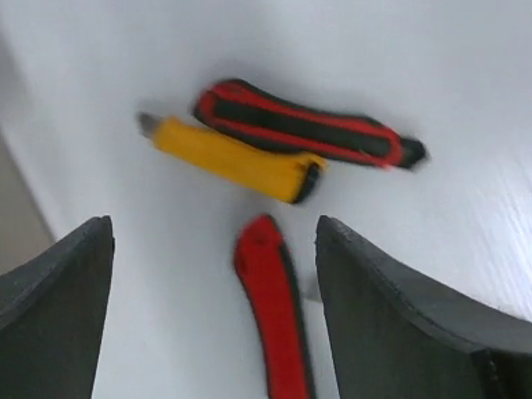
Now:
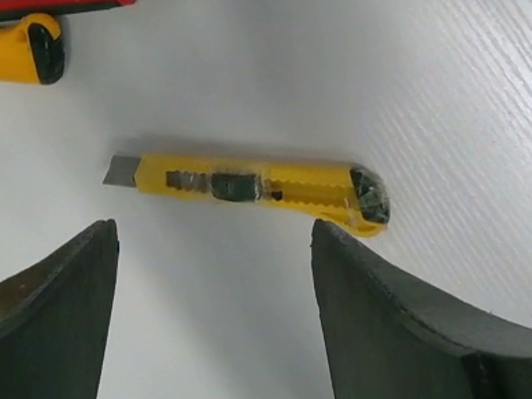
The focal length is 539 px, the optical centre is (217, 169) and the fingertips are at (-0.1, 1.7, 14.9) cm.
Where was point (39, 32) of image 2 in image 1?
[311, 167]
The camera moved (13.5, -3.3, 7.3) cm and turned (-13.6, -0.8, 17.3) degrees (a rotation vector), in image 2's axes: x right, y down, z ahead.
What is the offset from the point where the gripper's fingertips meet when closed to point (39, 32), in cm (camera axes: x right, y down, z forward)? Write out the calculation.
Match in image 1: (311, 167)
Lens distortion: small
Without the rotation = (311, 167) rotated by (13.6, 0.8, -17.3) degrees = (297, 8)
Disparity in x = 297 - 39 = 258 px
Pixels from centre = 297 - 217 = 80 px
Depth = (focal length * move right - pixels from centre * move ahead) / disparity = (539 * 13.5 - 80 * 7.3) / 258 = (7276.5 - 584) / 258 = 6692.5 / 258 = 25.9 cm
Right of the camera = (x - centre x) * depth / focal length = (39 - 217) * 25.9 / 539 = -8.6 cm
Down from the camera = (y - centre y) * depth / focal length = (32 - 169) * 25.9 / 539 = -6.6 cm
From the fingertips = (right, down, depth) - fingertips = (-8.6, -6.6, 25.9) - (-0.1, 1.7, 14.9) = (-8.5, -8.3, 11.0) cm
Between the fingers? no
